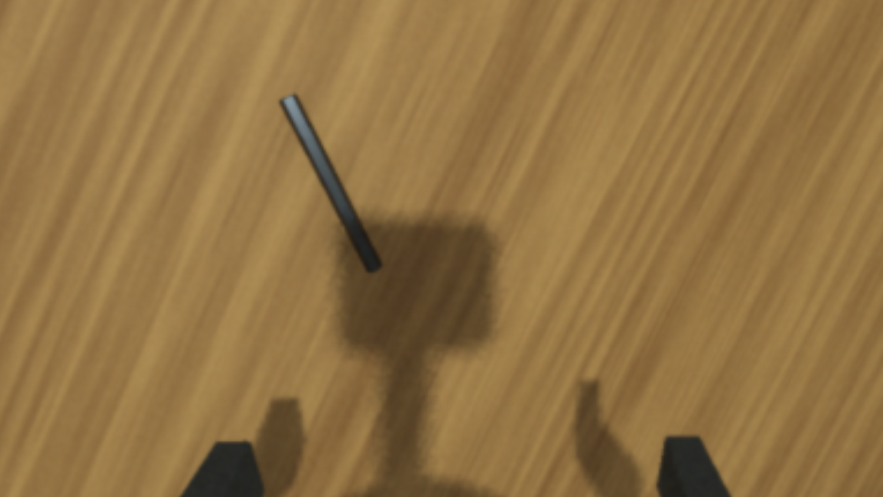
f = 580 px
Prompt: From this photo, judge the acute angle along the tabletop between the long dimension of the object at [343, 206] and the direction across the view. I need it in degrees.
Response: 66°

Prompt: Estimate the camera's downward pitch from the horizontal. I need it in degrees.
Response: 73°

